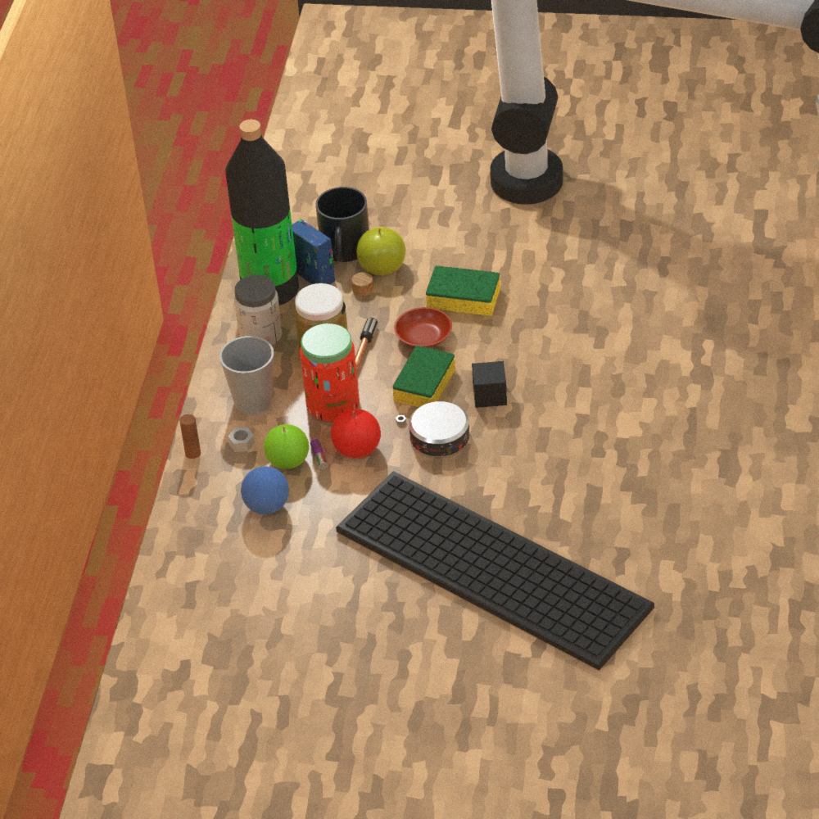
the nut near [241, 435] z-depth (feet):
11.3
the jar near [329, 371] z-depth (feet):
11.1
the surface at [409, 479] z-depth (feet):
11.0
